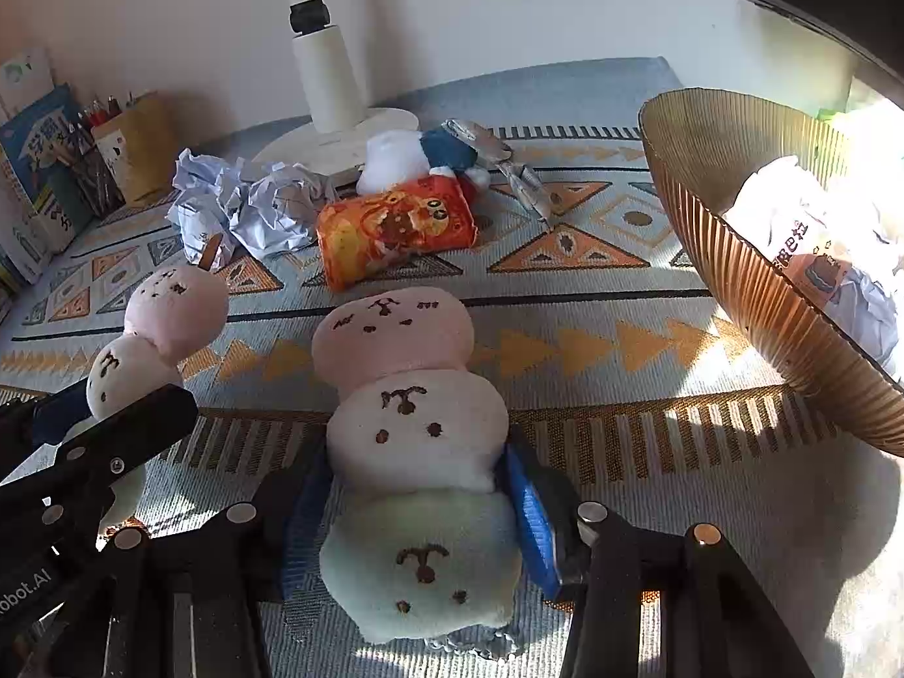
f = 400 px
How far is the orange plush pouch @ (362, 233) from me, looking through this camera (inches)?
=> 7.7 in
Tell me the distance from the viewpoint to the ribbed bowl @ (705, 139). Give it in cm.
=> 18.1 cm
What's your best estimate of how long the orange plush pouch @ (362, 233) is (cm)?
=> 8.1 cm
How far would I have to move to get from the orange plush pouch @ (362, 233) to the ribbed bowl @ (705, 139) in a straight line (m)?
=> 0.222 m
